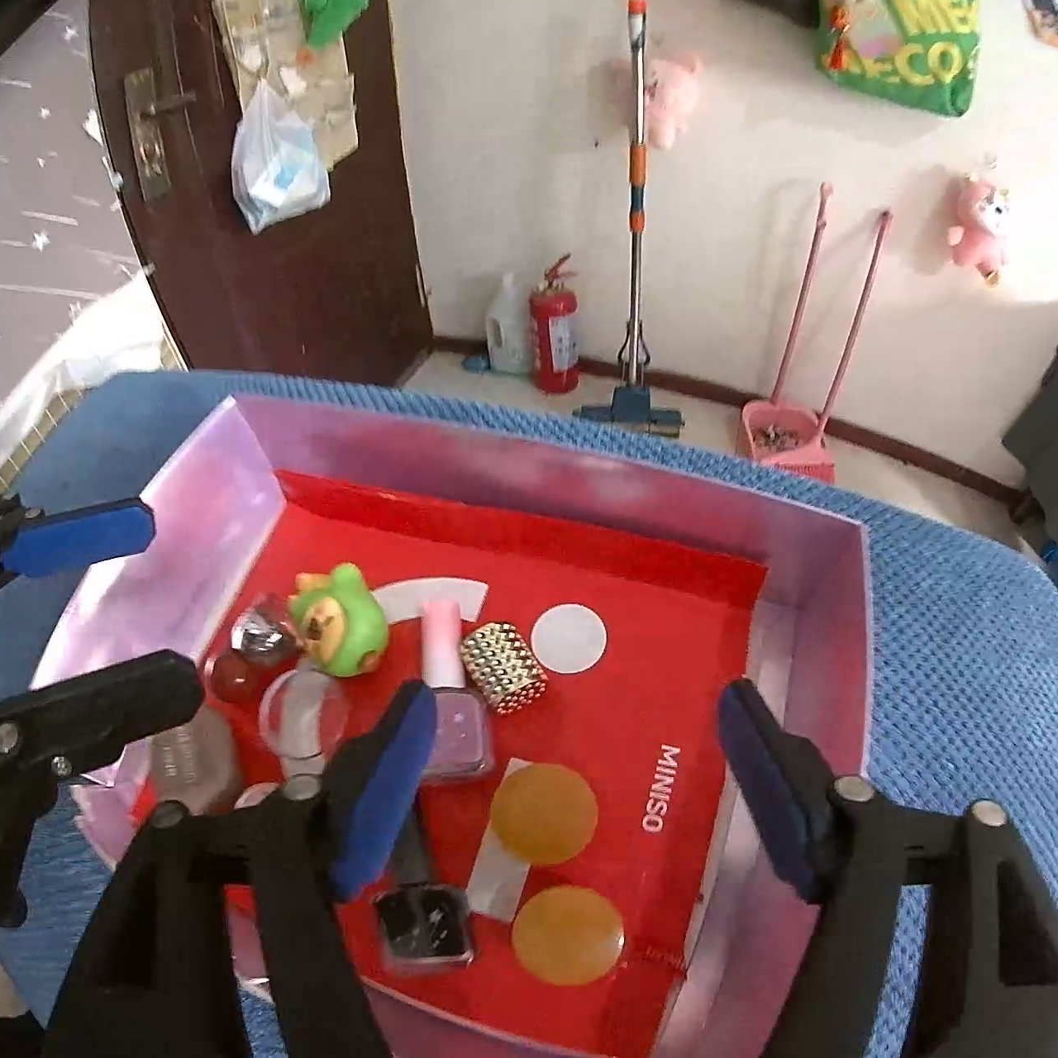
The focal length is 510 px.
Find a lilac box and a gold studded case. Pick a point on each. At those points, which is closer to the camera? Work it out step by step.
Lilac box: at (217, 500), depth ≈ 23.3 cm
Gold studded case: at (498, 656), depth ≈ 19.1 cm
Comparison: 19.1 < 23.3
Closer: gold studded case
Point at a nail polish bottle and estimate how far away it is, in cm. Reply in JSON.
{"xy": [460, 754], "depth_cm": 17.6}
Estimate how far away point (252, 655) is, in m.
0.193
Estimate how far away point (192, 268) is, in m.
0.591
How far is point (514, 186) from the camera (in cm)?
102.4
